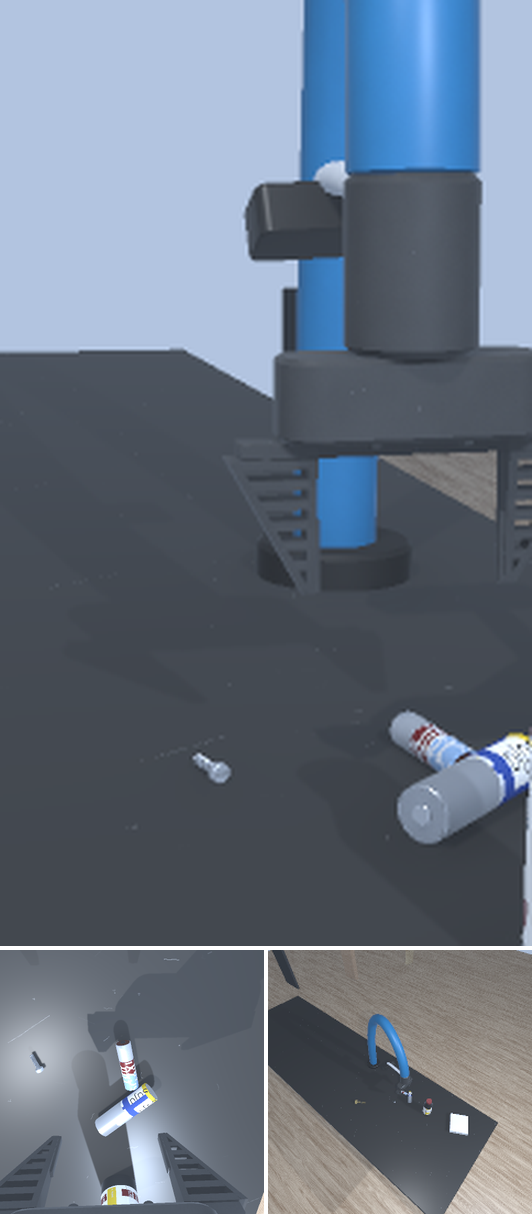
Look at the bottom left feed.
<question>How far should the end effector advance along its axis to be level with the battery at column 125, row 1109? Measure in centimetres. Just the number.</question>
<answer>6.0</answer>
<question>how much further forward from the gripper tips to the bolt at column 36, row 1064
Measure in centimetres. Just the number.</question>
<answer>7.2</answer>
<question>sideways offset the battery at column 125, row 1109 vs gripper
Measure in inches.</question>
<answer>right: 0.6</answer>
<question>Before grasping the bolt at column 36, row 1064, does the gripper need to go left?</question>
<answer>yes</answer>
